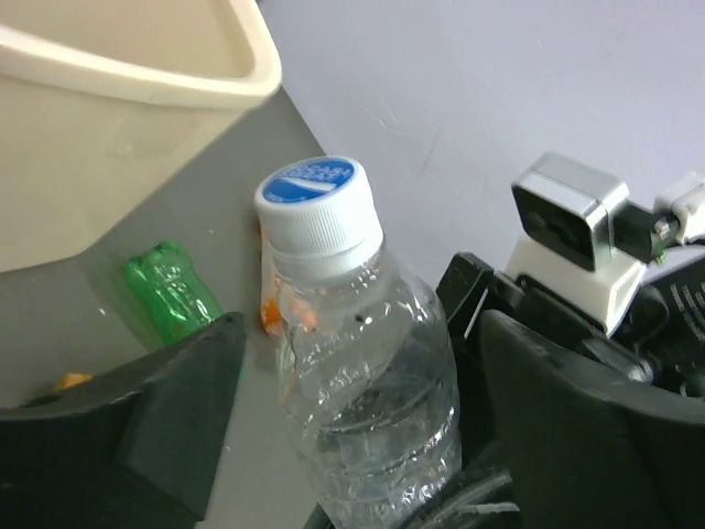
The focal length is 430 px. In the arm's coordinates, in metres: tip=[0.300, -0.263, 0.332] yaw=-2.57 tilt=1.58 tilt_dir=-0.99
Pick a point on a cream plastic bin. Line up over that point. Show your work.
Cream plastic bin: pixel (118, 88)
Where the gripper would land: (60, 482)
Offset right in the picture ≈ -0.100 m, ignoring height (the point only appears right of the landing spot because of the viewpoint)
Offset up in the picture ≈ 0.090 m
Picture right, in the arm's axes = (cos(yaw), sin(yaw)) = (cos(-2.57), sin(-2.57)) = (-0.841, -0.541)
Picture up, in the arm's axes = (-sin(yaw), cos(yaw)) = (0.541, -0.841)
Move = offset right × picture right + offset up × picture up = -0.100 × (-0.841, -0.541) + 0.090 × (0.541, -0.841) = (0.133, -0.022) m
New position = tip + move = (0.300, -0.263) + (0.133, -0.022) = (0.433, -0.285) m
Length of the move = √(0.133² + (-0.022)²) = 0.135 m
Lined up before moving (within 0.02 m)? 0.135 ≥ 0.02, so no
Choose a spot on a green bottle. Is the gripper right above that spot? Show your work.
Green bottle: pixel (182, 305)
Where the gripper would land: (60, 482)
Offset right in the picture ≈ 0.026 m
Offset up in the picture ≈ 0.149 m
Picture right, in the arm's axes = (cos(yaw), sin(yaw)) = (cos(-2.57), sin(-2.57)) = (-0.841, -0.541)
Picture up, in the arm's axes = (-sin(yaw), cos(yaw)) = (0.541, -0.841)
Move = offset right × picture right + offset up × picture up = 0.026 × (-0.841, -0.541) + 0.149 × (0.541, -0.841) = (0.059, -0.139) m
New position = tip + move = (0.300, -0.263) + (0.059, -0.139) = (0.359, -0.402) m
Length of the move = √(0.059² + (-0.139)²) = 0.151 m
Lined up (within 0.02 m)? 0.151 ≥ 0.02, so no
